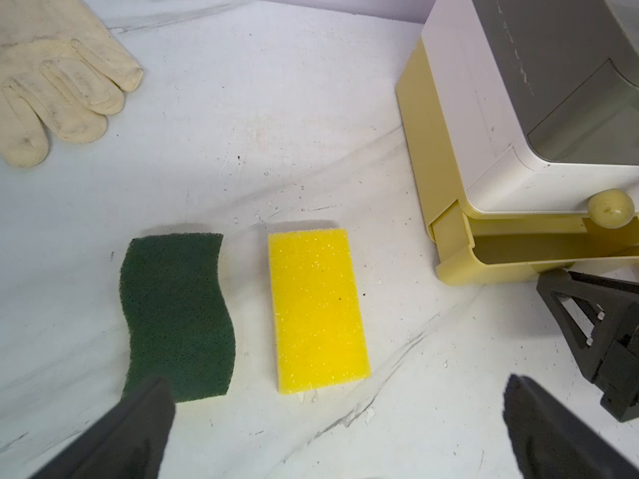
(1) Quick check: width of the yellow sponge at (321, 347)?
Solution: about 6.7 cm
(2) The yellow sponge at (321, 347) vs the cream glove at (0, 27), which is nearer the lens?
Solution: the yellow sponge
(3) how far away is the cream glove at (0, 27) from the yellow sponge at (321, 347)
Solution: about 40.4 cm
